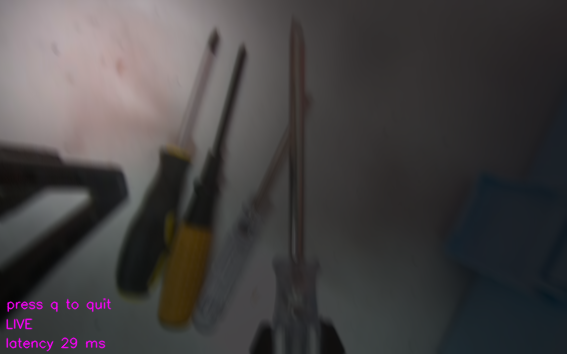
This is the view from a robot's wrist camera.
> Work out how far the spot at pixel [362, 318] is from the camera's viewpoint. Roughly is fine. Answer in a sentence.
Along the camera's viewing axis, the spot at pixel [362, 318] is 16 cm out.
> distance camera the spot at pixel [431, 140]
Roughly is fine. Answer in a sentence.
From where the picture was taken, the spot at pixel [431, 140] is about 16 cm away.
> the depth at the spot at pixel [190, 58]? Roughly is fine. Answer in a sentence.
Relative to the camera, the spot at pixel [190, 58] sits at a depth of 18 cm.
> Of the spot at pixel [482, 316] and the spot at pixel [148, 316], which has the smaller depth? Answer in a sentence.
Depth-wise, of the spot at pixel [482, 316] and the spot at pixel [148, 316], the nearer is the spot at pixel [482, 316].
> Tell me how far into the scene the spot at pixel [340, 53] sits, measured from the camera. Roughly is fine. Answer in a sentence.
The range from the camera to the spot at pixel [340, 53] is 17 cm.
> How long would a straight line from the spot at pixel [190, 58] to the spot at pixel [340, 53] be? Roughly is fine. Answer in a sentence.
A string stretched from the spot at pixel [190, 58] to the spot at pixel [340, 53] would measure 10 cm.
